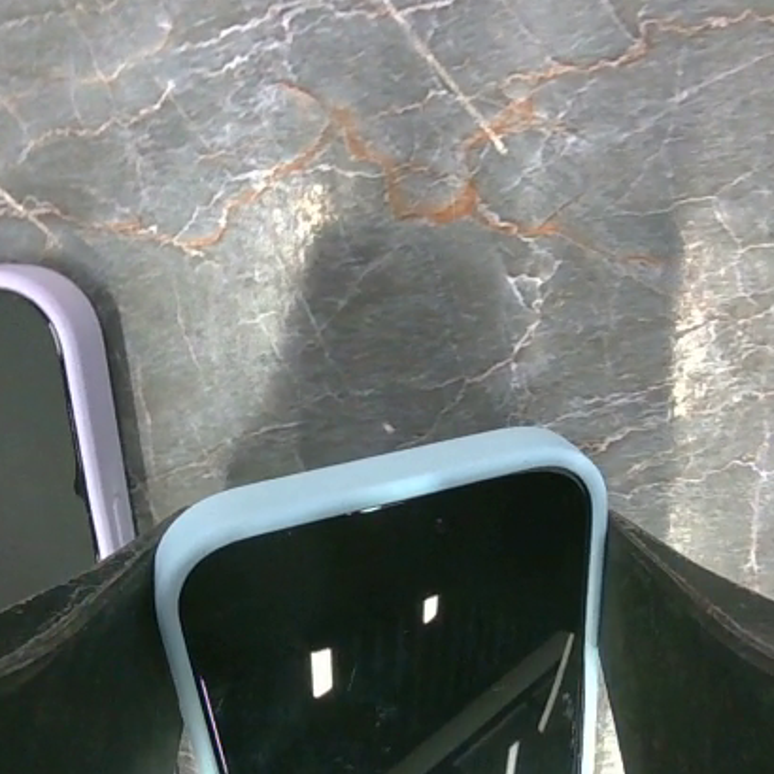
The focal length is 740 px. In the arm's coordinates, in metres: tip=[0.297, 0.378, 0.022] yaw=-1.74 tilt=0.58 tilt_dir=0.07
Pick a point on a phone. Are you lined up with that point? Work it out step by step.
Phone: pixel (380, 618)
Where the gripper would land: (398, 523)
Offset right in the image ≈ 0.002 m
Offset up in the image ≈ -0.004 m
Image right, in the arm's axes = (cos(yaw), sin(yaw)) = (cos(-1.74), sin(-1.74)) = (-0.168, -0.986)
Image up, in the arm's axes = (-sin(yaw), cos(yaw)) = (0.986, -0.168)
Move = offset right × image right + offset up × image up = 0.002 × (-0.168, -0.986) + (-0.004) × (0.986, -0.168) = (-0.004, -0.001) m
New position = tip + move = (0.297, 0.378) + (-0.004, -0.001) = (0.293, 0.377) m
Distance to move = √((-0.004)² + (-0.001)²) = 0.004 m
Lined up (within 0.02 m)? 0.004 < 0.02, so yes
